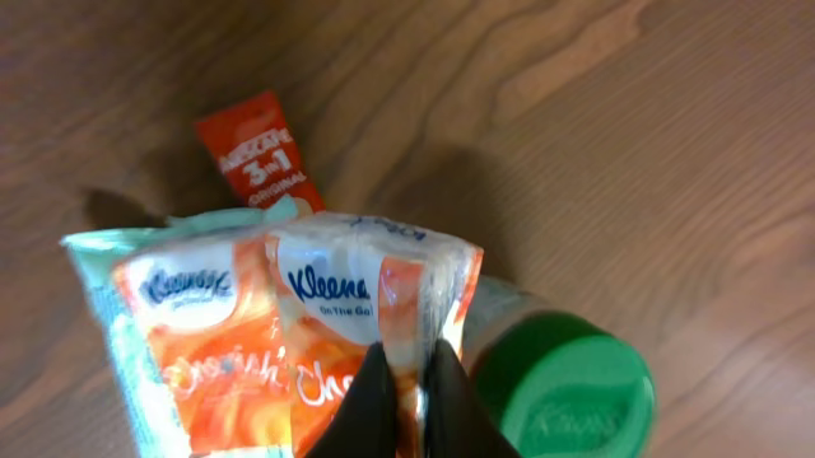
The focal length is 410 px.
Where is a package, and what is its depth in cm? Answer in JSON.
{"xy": [245, 134], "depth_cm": 16.4}
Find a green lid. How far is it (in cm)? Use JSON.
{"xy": [564, 386], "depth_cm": 13.5}
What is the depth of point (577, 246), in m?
0.235
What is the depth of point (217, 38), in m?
0.167
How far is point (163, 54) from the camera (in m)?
0.162
